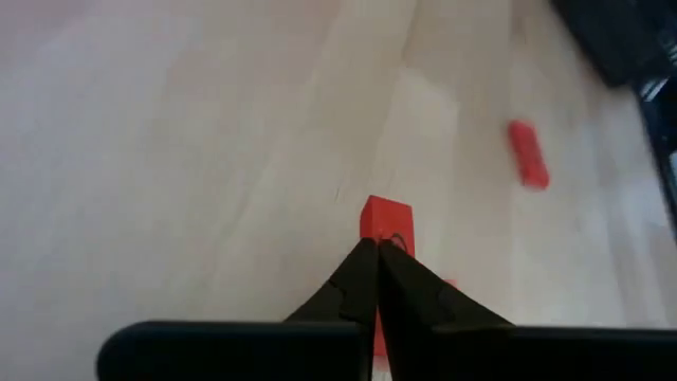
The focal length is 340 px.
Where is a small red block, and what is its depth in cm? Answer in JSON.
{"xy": [534, 175], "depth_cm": 22.1}
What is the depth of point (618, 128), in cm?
31.9
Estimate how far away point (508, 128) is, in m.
0.24
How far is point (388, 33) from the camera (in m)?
0.22
